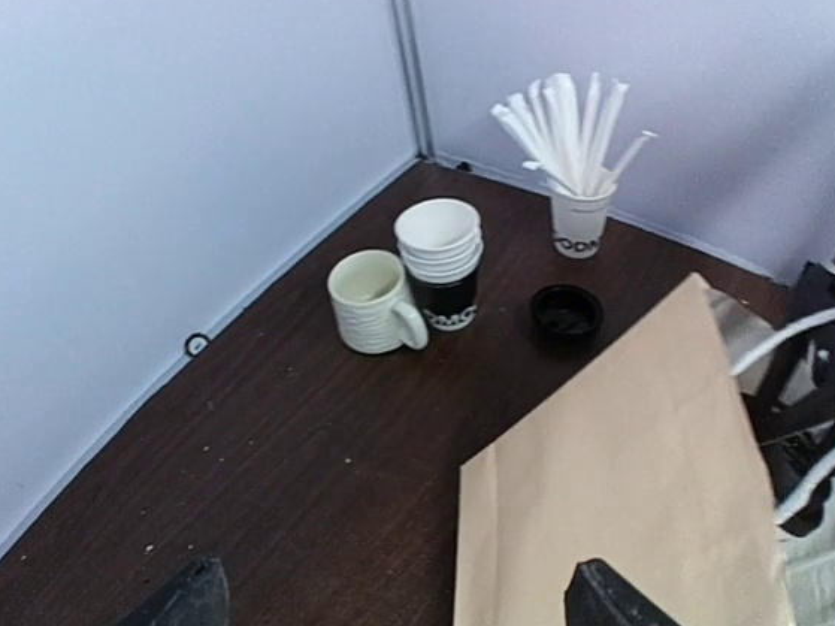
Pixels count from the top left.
### Which way along the image's horizontal axis does the brown bag located at x=610, y=483 need to go to meet the white ceramic mug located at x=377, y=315? Reply with left or right.
Left

### With the camera as the reference point, is the brown bag located at x=610, y=483 closer or farther than the white ceramic mug?
Closer

### The white ceramic mug won't move. To reach it, does the brown bag located at x=610, y=483 go up or down in the image?
Up

### Suppose the fingers open to 6 centimetres. Is the white ceramic mug narrow enough to slip between them? (yes/no)
No

